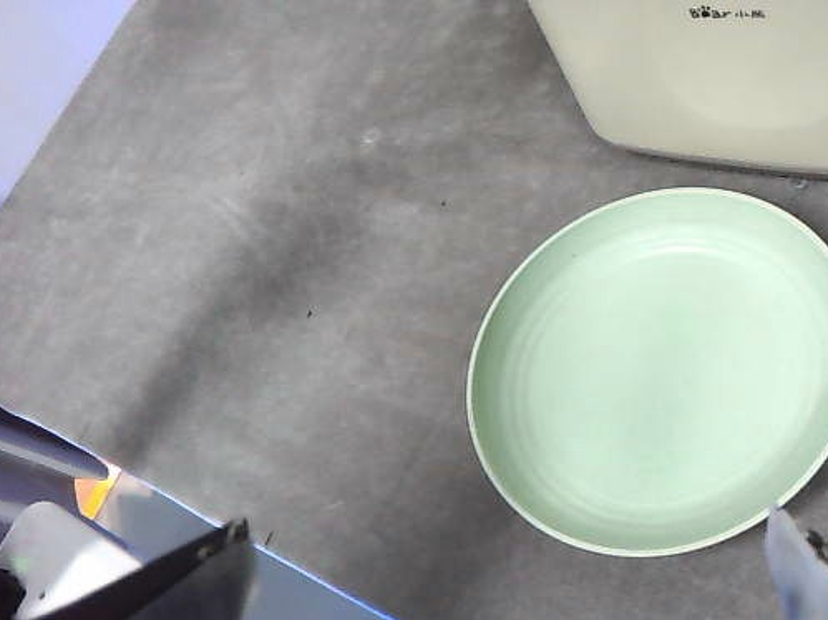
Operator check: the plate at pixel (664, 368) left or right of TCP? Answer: right
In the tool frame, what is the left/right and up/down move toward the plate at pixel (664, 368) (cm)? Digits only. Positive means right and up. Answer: [7.5, -5.3]
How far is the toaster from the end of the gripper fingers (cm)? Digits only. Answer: 27.7
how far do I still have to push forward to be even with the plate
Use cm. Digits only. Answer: 24.6
